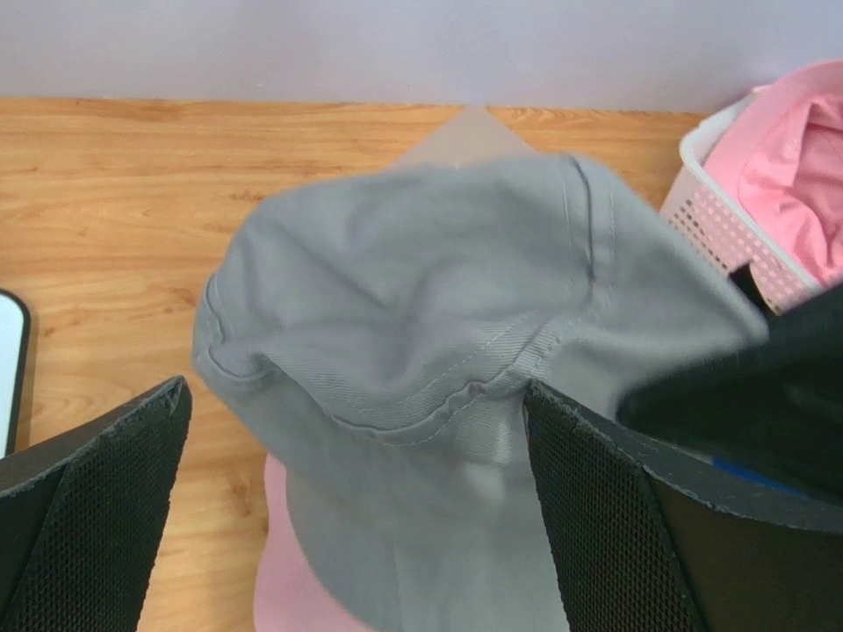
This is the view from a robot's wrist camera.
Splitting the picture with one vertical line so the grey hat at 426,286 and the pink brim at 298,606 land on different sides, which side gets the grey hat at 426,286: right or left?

right

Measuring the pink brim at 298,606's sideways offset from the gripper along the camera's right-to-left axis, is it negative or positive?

positive

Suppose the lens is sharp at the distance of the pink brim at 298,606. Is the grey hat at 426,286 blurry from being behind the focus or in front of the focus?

in front of the focus

